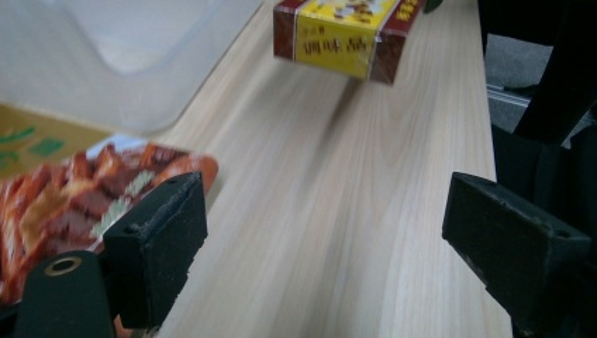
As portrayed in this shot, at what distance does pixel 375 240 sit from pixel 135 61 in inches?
8.59

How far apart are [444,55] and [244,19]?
181 millimetres

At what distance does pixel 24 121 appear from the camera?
0.19 m

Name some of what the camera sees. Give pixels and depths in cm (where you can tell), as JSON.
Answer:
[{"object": "box", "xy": [345, 33], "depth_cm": 12.6}, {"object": "green-and-red snack pouch", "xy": [64, 204], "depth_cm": 14.9}, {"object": "empty clear plastic container", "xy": [106, 64]}]

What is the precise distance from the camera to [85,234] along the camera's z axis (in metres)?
0.14

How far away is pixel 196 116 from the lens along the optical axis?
0.678 feet

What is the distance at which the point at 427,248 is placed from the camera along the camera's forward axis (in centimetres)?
16.2

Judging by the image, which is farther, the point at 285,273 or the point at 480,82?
the point at 480,82

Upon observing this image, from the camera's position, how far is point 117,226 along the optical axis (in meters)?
0.06

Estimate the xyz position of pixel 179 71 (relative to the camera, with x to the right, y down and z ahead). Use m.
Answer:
(-0.070, -0.058, 0.180)

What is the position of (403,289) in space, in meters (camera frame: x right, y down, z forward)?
(0.051, 0.059, 0.149)

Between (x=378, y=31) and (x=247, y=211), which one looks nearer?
(x=378, y=31)

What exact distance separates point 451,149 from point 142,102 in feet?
0.64

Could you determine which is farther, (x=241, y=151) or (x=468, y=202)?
(x=241, y=151)

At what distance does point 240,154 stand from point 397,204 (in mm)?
100

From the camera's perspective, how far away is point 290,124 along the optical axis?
0.684 feet

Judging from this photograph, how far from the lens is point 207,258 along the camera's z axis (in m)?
0.15

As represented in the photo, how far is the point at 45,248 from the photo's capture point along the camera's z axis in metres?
0.14
